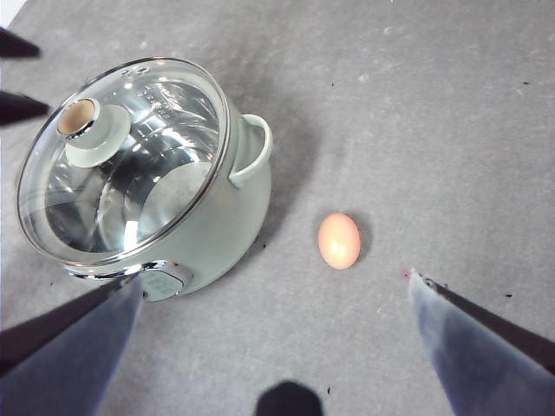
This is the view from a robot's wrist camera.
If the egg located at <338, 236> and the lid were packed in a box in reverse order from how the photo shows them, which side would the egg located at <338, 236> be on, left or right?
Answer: left
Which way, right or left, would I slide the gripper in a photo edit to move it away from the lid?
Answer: right
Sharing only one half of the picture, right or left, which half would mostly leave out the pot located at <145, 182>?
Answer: right
